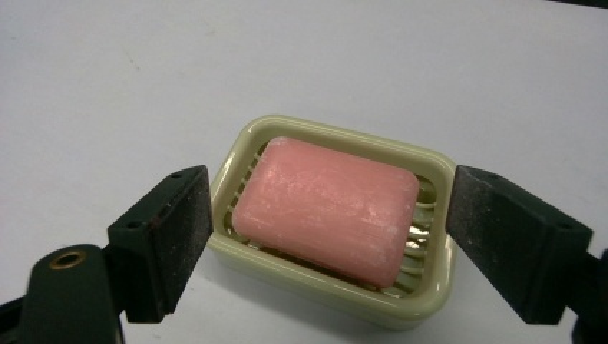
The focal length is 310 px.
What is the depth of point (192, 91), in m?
0.245
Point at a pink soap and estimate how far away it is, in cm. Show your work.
Position in the image: (326, 208)
Edge pixels: (247, 183), (408, 233)
Apparent size = √((408 - 247)² + (233 - 183)²) = 169 px
Real size ≈ 7.4 cm
Distance = focal length · real size / apparent size = 310 · 7.4 / 169 = 13.6 cm
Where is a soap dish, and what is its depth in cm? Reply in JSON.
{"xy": [337, 291], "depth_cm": 13.0}
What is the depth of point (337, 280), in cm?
13.4
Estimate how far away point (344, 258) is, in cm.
13.0
